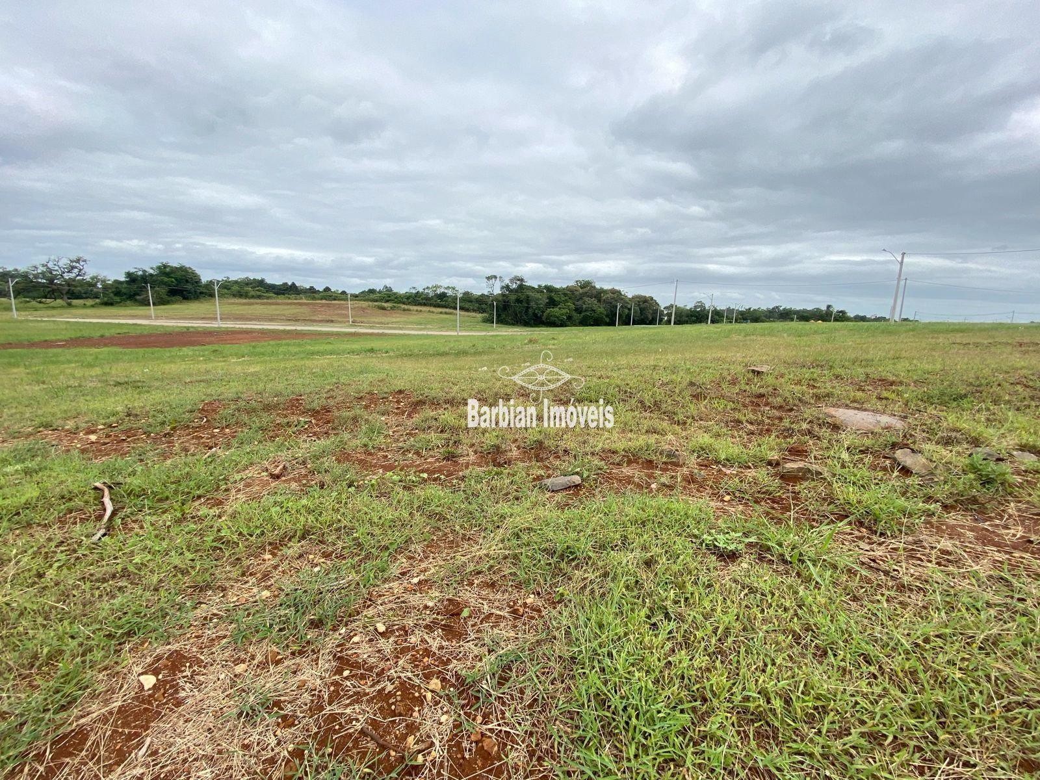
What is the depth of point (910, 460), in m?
2.64
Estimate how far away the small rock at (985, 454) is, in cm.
265.6
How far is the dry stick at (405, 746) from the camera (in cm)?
127.7
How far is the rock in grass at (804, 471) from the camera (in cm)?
270.9
